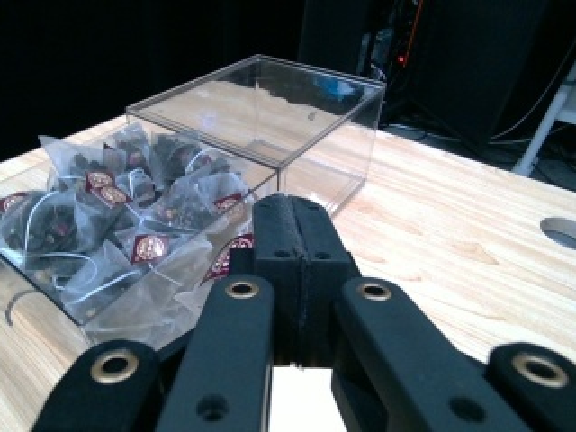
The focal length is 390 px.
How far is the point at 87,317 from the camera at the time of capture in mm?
180

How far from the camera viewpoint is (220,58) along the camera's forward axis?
4.638 ft

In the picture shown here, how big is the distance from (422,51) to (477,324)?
184.6 cm

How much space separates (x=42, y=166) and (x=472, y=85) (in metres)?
1.685

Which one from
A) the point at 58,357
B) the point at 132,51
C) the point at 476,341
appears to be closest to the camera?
the point at 58,357

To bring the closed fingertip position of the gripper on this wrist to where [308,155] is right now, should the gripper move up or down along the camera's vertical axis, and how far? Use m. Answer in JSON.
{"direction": "up", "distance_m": 0.050}

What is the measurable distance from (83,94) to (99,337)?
1198mm

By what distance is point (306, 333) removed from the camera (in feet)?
0.277

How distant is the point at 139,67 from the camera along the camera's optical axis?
1260 millimetres

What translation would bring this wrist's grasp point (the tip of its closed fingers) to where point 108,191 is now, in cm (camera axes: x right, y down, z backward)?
(-11.0, -2.2, -12.1)

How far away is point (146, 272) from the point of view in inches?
8.02

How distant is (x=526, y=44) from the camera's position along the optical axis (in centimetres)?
135.6

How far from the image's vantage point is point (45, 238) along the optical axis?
227mm

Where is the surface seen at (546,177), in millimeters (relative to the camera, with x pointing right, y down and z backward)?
(1068, -161, -1720)

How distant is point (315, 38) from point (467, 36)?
665mm

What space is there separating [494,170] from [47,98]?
3.760 ft

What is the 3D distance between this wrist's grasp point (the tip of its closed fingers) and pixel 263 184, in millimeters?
143

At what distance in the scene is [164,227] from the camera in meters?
0.232

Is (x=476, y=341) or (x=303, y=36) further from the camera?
(x=303, y=36)

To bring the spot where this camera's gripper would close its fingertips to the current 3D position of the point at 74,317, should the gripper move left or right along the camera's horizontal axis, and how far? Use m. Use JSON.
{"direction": "left", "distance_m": 0.100}

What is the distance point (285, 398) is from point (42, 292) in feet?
0.514

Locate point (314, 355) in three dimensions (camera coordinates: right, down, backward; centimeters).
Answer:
(0.5, 3.0, -8.6)

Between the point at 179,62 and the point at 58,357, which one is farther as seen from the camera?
the point at 179,62

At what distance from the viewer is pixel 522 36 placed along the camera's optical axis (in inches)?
53.87

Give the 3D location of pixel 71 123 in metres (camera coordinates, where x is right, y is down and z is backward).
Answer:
(-0.676, -0.289, -1.159)

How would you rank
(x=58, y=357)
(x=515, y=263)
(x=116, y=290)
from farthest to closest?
(x=515, y=263), (x=58, y=357), (x=116, y=290)
